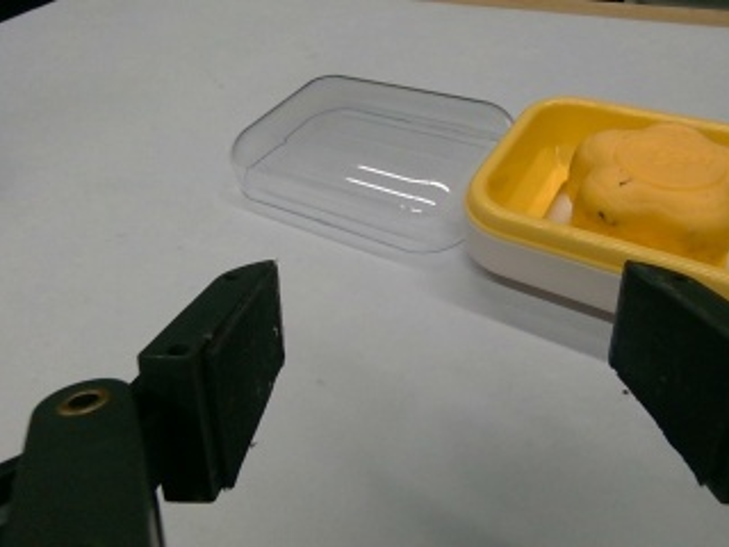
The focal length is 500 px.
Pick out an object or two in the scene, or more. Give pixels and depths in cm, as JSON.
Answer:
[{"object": "soap", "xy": [666, 188], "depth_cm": 15.1}, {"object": "lid", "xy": [365, 160], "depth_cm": 26.6}]

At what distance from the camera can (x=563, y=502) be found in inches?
5.35

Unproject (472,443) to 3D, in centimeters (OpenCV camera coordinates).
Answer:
(3.4, 5.3, 15.2)

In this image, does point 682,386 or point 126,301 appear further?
point 126,301

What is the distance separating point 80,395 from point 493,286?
0.507 feet

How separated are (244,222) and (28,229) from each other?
11.7 cm

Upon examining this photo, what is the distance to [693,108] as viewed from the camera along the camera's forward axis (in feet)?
0.846

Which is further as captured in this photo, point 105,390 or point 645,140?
point 645,140

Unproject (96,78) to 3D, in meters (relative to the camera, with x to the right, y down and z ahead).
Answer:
(-0.202, -0.148, 0.392)

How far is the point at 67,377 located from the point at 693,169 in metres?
0.237

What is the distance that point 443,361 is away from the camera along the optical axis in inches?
6.86

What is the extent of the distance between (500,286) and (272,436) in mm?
101

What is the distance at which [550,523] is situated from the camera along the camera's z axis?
13.3cm

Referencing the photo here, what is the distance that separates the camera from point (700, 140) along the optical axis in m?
0.166

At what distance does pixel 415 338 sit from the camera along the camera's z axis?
18.3cm

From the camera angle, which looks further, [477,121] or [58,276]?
[477,121]

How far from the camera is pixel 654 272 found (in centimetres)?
8.5

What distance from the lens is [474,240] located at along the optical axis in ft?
0.600
